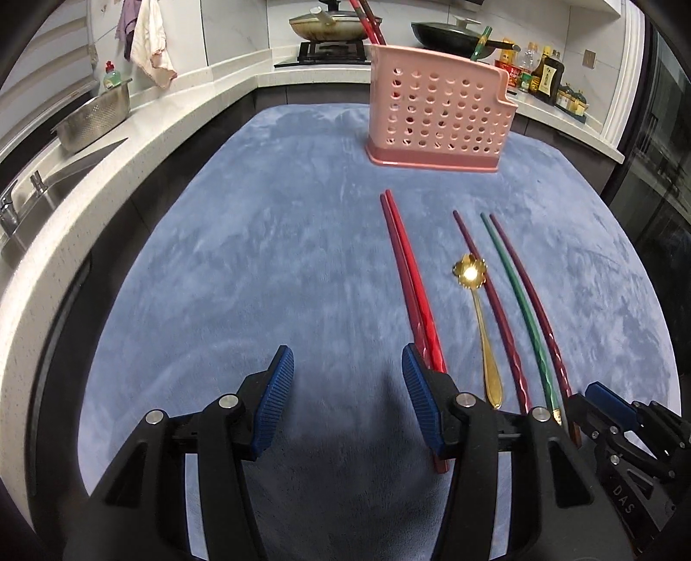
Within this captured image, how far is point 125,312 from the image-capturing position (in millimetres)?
176

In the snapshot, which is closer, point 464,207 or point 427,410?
point 427,410

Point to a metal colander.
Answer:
(93,118)

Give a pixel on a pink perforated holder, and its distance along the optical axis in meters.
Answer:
[439,116], 0.241 meters

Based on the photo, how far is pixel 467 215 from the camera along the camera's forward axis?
24.6cm

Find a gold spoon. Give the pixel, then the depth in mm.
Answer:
(480, 311), 182 mm

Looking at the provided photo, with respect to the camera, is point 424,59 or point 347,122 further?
point 347,122

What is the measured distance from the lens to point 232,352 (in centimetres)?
16.2

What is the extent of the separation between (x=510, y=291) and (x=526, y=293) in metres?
0.02

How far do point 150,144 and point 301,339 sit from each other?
1.106 ft

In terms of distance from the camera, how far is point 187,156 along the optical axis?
35.8cm

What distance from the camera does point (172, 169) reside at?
1.080 ft

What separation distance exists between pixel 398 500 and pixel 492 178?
360 millimetres

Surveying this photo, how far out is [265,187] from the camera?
268 mm

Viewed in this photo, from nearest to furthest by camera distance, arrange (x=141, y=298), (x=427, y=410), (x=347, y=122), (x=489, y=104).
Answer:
(x=427, y=410), (x=141, y=298), (x=489, y=104), (x=347, y=122)

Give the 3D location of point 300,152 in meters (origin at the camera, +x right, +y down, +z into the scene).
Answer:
(-0.060, -0.168, 0.316)

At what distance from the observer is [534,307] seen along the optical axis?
0.18m

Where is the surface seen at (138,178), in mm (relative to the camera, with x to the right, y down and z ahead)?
(-270, -132, 248)

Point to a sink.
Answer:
(26, 207)

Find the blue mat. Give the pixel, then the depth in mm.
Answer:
(258,258), 209 mm

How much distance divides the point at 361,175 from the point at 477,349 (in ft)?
0.71

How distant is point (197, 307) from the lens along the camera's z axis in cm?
18.1

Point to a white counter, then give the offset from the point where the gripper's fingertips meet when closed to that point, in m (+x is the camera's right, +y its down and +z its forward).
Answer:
[143,143], offset (-0.288, -0.229, 0.125)
